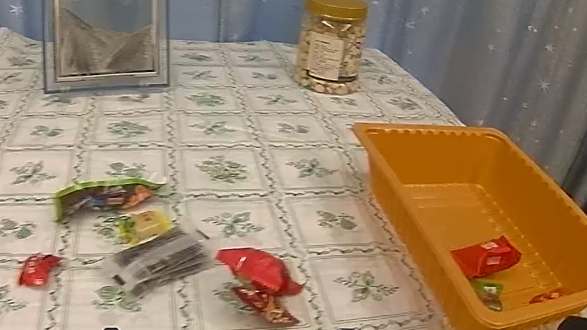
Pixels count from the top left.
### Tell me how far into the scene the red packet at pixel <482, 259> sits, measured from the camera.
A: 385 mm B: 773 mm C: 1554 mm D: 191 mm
A

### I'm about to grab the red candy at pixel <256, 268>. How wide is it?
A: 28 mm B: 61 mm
A

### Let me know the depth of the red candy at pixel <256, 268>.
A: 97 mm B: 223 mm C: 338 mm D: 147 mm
C

